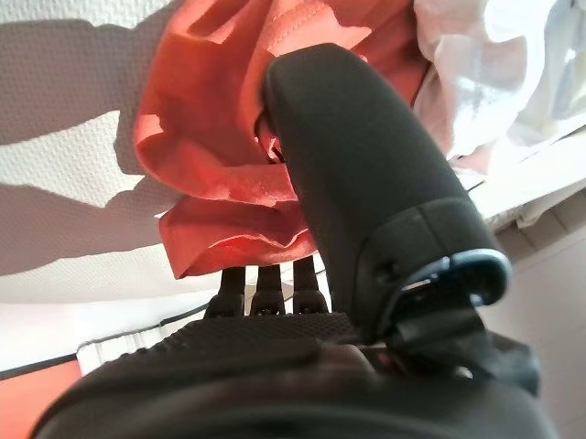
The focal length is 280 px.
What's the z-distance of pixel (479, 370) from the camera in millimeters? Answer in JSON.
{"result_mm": 47}

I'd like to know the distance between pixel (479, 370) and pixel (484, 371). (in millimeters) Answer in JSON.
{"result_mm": 1}

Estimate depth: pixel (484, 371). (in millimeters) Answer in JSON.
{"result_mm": 47}

